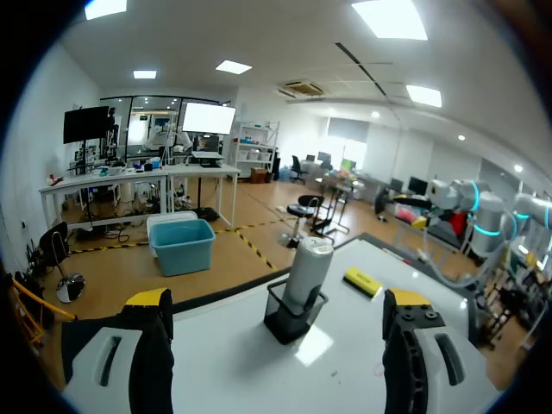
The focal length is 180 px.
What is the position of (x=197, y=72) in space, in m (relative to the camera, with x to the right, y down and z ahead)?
(-1.822, -3.130, 2.828)

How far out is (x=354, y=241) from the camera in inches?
28.28

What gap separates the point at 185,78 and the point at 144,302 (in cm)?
511.0

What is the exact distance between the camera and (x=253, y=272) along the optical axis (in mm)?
1584

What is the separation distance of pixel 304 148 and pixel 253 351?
5.745 m

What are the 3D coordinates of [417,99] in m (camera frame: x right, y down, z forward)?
(2.435, -2.028, 2.077)

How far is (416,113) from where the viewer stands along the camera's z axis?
99.47 inches

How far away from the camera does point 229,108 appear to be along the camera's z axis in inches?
73.62

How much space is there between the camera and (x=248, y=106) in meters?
4.229

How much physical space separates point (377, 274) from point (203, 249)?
125.4 centimetres

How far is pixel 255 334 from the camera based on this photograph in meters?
0.281

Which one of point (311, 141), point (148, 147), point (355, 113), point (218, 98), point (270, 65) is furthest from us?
point (311, 141)

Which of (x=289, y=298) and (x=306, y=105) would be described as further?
(x=306, y=105)

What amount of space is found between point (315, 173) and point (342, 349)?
202.31 inches

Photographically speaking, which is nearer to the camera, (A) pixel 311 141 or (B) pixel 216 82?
(B) pixel 216 82

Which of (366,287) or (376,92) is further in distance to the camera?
(376,92)

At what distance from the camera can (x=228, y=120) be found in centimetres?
195.5

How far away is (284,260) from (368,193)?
3847 mm

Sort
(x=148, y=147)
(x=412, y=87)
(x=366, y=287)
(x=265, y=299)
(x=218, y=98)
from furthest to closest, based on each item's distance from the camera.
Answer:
(x=218, y=98) → (x=148, y=147) → (x=412, y=87) → (x=366, y=287) → (x=265, y=299)

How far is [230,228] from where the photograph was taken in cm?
224.3

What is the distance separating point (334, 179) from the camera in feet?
7.284

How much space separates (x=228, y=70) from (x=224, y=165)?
2.398 metres

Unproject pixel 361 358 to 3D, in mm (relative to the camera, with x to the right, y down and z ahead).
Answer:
(156, 277, 240)
